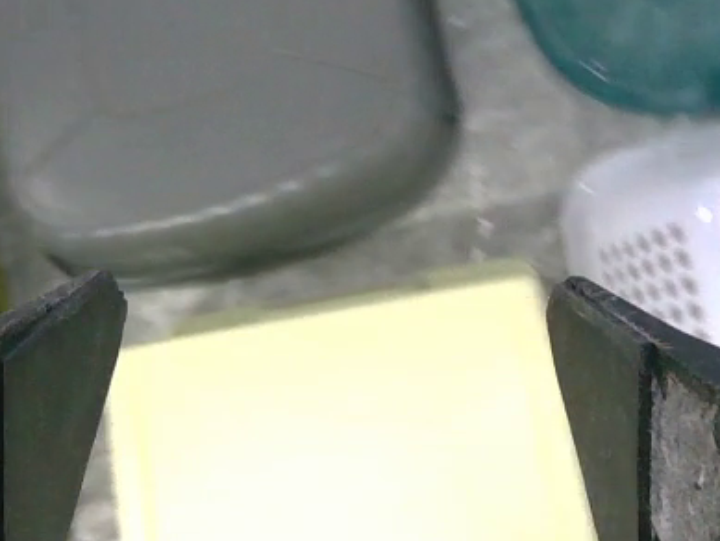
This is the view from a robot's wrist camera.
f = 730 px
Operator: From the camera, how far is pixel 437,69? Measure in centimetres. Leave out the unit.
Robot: 35.3
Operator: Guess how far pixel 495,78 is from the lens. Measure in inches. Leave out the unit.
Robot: 15.3
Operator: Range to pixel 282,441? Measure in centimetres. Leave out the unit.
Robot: 30.6
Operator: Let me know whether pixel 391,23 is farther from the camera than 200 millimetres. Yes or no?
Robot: yes
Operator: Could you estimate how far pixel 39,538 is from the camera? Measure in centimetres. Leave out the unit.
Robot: 11.4
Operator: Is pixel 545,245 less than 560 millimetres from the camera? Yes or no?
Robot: yes
